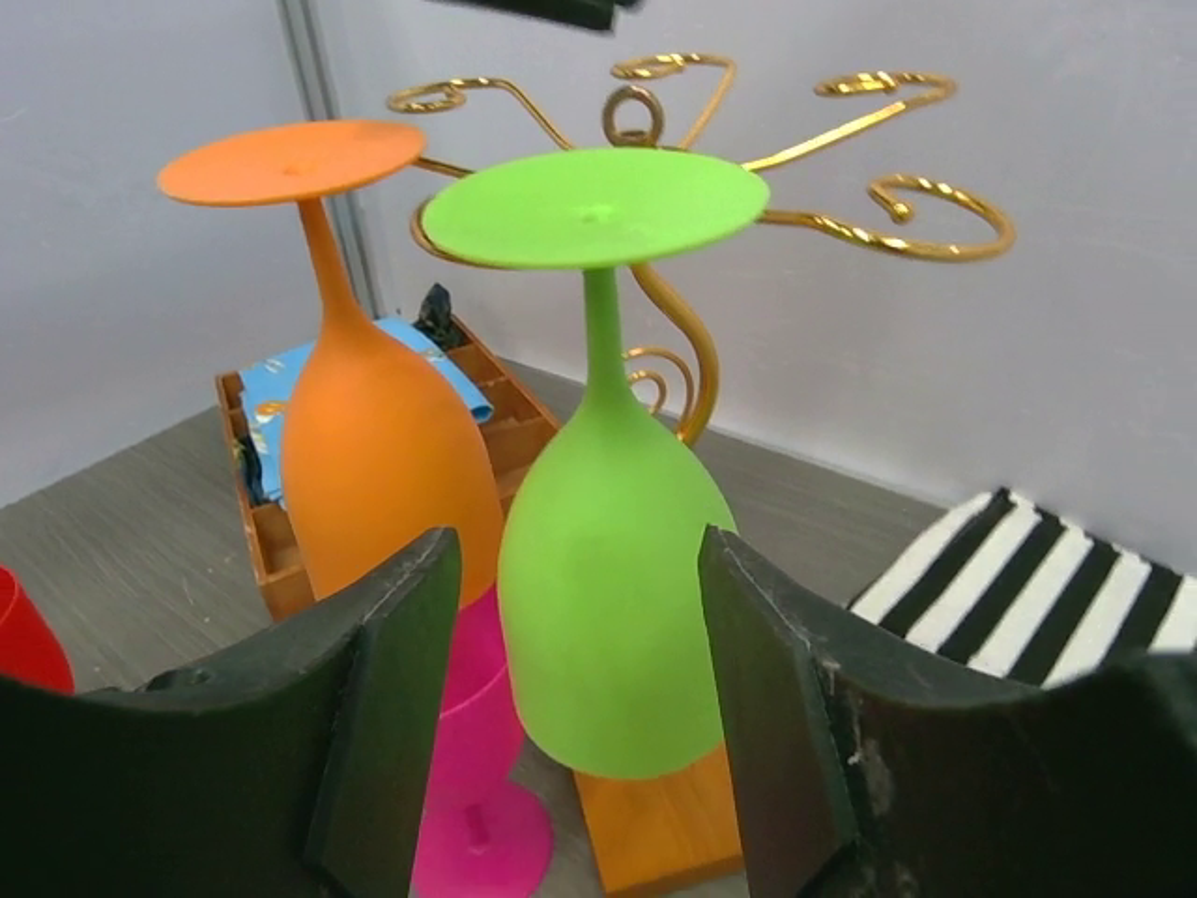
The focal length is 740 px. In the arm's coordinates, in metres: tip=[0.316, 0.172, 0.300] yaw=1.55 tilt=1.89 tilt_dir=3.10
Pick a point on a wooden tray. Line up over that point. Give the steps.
Wooden tray: at (663, 833)
Where the gripper would land: below the image
Gap right in the image ≈ 0.028 m
Gap up in the image ≈ 0.094 m
Image right, in the arm's axes = (cos(yaw), sin(yaw)) = (cos(1.55), sin(1.55)) = (0.021, 1.000)
Image up, in the arm's axes = (-sin(yaw), cos(yaw)) = (-1.000, 0.021)
Move = gap right × image right + gap up × image up = 0.028 × (0.021, 1.000) + 0.094 × (-1.000, 0.021) = (-0.093, 0.030) m
Goal = tip + move = (0.316, 0.172) + (-0.093, 0.030) = (0.223, 0.202) m
Length of the move = √((-0.093)² + 0.030²) = 0.098 m
Lined up before moving (within 0.02 m)? 0.098 ≥ 0.02, so no
